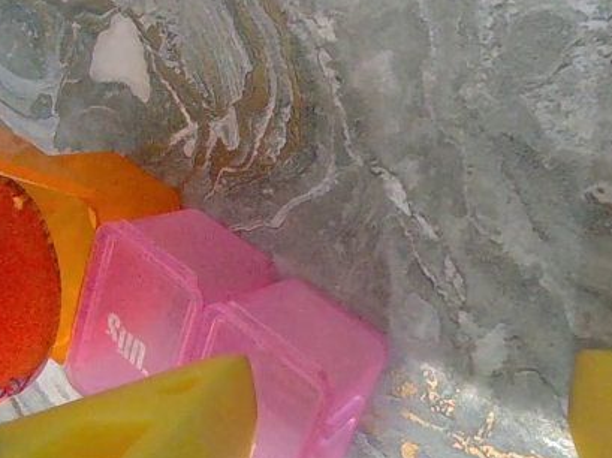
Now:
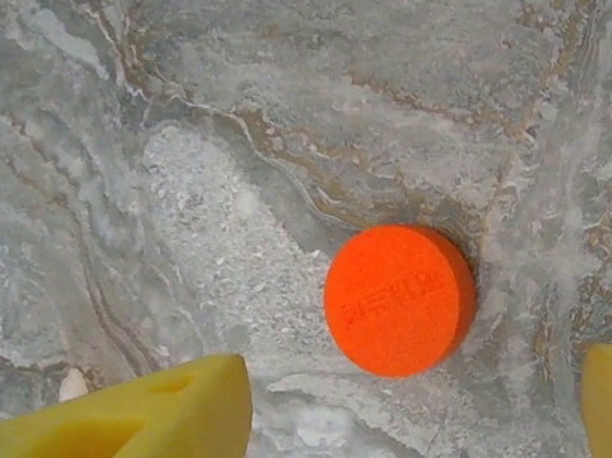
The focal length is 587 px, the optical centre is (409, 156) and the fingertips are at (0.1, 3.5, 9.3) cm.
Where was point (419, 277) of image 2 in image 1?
out of view
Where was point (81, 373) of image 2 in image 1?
[137, 29]
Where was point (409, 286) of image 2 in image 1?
out of view
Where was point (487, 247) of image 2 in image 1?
out of view
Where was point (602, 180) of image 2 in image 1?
out of view
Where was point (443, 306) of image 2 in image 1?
out of view
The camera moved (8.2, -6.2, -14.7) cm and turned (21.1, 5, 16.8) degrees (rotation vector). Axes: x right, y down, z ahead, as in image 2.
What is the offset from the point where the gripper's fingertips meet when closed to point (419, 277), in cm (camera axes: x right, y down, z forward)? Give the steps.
In image 1: out of view, so can't triangulate
Depth: about 19.2 cm
Right of the camera = (x - centre x) * depth / focal length = (419 - 409) * 19.2 / 587 = 0.3 cm
Down from the camera = (y - centre y) * depth / focal length = (277 - 156) * 19.2 / 587 = 4.0 cm
From the fingertips = (right, down, depth) - fingertips = (0.3, 4.0, 19.2) - (0.1, 3.5, 9.3) = (0.2, 0.5, 9.9) cm
Between the fingers? no
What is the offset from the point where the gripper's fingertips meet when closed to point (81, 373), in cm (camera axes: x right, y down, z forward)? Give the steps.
In image 1: (137, 29)
Lens distortion: small, but there's too little parallax to triangulate reliably
Depth: about 27.0 cm
Right of the camera: about -15.3 cm
Down from the camera: about 10.1 cm
From the fingertips = (right, down, depth) - fingertips = (-15.3, 10.1, 27.0) - (0.1, 3.5, 9.3) = (-15.4, 6.6, 17.7) cm
Between the fingers? no
